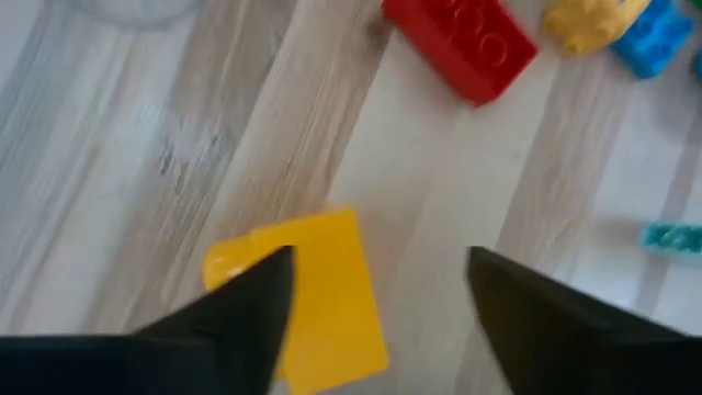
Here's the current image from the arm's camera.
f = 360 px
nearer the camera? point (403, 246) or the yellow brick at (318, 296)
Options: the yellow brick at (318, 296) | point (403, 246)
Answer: the yellow brick at (318, 296)
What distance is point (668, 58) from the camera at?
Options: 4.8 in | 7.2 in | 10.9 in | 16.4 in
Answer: 7.2 in
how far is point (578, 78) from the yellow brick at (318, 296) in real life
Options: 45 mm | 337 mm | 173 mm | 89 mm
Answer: 173 mm
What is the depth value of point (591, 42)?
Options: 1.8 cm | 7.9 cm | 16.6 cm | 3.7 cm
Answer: 16.6 cm
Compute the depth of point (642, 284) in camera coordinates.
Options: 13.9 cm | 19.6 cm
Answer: 19.6 cm
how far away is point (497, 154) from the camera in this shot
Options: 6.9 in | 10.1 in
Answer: 6.9 in
